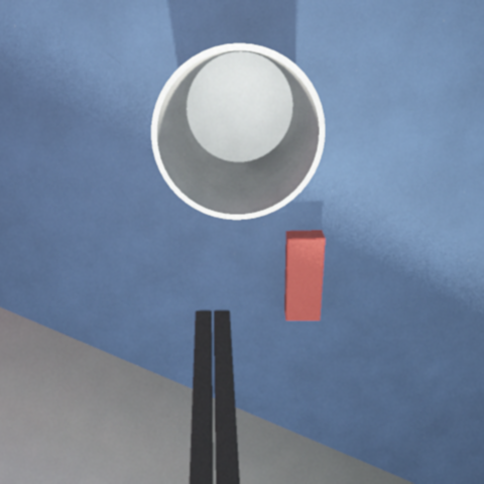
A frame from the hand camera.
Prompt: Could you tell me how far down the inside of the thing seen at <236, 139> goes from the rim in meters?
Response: 0.141m

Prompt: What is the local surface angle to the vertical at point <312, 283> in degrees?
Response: 90 deg

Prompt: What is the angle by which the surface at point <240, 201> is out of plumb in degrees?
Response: 0 deg

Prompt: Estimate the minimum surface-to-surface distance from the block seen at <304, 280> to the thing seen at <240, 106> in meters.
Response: 0.083m

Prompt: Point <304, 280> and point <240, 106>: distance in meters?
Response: 0.191m

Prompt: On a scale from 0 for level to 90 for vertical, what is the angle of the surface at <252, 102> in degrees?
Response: 0 deg

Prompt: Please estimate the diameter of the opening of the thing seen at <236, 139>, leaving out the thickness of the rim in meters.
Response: 0.102m

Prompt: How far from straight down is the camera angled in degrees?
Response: 25 deg

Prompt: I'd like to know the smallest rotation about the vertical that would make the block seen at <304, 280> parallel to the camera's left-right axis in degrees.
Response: 89 deg

